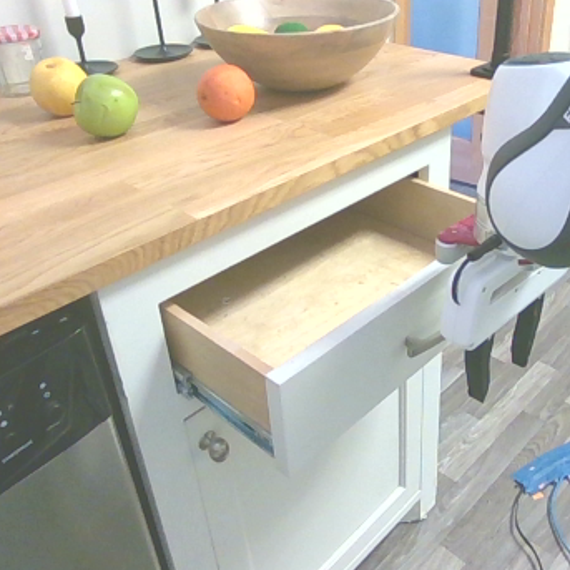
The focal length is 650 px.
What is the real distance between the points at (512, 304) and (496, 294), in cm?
3.7
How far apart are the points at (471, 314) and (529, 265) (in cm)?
8.2
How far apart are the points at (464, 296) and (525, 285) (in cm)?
9.6
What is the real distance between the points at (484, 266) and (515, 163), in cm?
15.1
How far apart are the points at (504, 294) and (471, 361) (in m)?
0.084
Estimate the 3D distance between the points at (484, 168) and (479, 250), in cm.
7.5
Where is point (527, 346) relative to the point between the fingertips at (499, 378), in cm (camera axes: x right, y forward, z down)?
3.3, 0.9, -3.3
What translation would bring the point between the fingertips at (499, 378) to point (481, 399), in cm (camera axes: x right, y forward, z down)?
-2.6, -3.8, 1.3
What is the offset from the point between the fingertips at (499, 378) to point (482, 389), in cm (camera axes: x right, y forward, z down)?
-2.6, -4.8, 0.0
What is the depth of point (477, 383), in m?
0.660
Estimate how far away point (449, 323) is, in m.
0.591
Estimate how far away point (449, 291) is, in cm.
58.4
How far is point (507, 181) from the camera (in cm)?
46.2
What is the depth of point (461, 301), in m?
0.577
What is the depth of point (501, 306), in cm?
61.4
